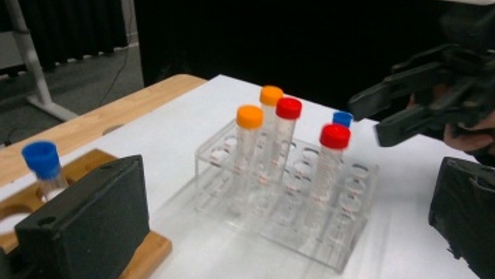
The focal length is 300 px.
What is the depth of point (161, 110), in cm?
46.2
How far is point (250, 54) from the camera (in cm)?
122.1
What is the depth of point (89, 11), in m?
1.986
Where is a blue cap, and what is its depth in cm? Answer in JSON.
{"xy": [39, 153], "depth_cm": 16.5}
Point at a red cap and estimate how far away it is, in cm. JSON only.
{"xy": [336, 132], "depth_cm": 20.9}
